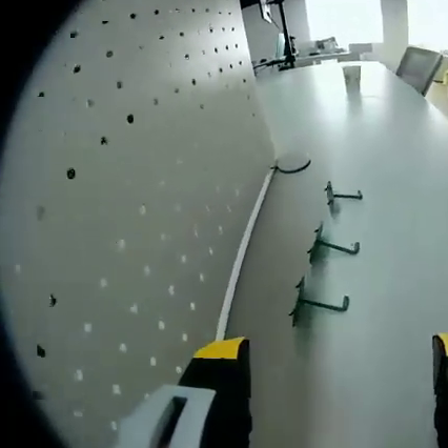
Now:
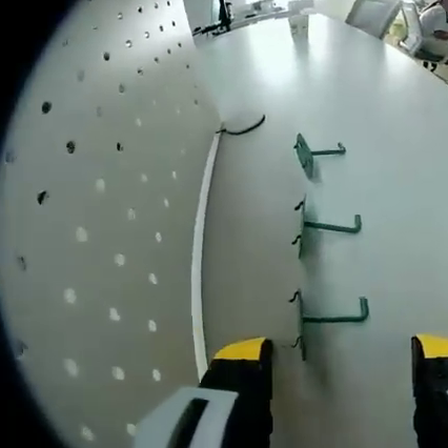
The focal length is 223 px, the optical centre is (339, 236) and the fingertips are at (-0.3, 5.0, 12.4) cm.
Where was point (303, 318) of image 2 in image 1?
[302, 300]
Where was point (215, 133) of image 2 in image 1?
[269, 168]
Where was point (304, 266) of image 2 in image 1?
[311, 269]
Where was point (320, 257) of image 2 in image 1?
[324, 265]
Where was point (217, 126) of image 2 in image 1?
[271, 162]
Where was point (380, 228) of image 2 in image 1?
[373, 253]
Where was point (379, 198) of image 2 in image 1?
[379, 233]
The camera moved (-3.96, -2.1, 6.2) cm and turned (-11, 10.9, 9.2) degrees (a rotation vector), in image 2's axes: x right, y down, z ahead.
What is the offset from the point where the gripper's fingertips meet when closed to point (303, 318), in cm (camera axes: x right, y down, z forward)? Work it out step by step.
In image 1: (302, 300)
Lens distortion: small
Without the rotation = (302, 300) rotated by (11, -10.9, -9.2) degrees = (266, 266)
Parallax in y = 266 − 318 = -52 px
Pixels from centre = 266 − 236 = 30 px
Depth = (focal length × move down − pixels from centre × move ahead) ÷ parallax = (223 × (-2.1) − 30 × 6.2) ÷ (-52) = (-468.3 − 186) ÷ (-52) = -654.3 ÷ (-52) = 12.6 cm
Right of the camera ≈ -2.1 cm
Down from the camera ≈ 4.9 cm
From the fingertips = (right, down, depth) − fingertips = (-2.1, 4.9, 12.6) − (-0.3, 5.0, 12.4) = (-1.8, -0.1, 0.2) cm
Between the fingers? yes
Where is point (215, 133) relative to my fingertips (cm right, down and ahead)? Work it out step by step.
In image 1: (269, 168)
Lens distortion: too large to triangulate
Depth ≈ 20.8 cm
Right of the camera ≈ -14.3 cm
Down from the camera ≈ -11.9 cm
From the fingertips = (right, down, depth) − fingertips = (-14.3, -11.9, 20.8) − (-0.3, 5.0, 12.4) = (-14.0, -16.9, 8.4) cm
Between the fingers? no
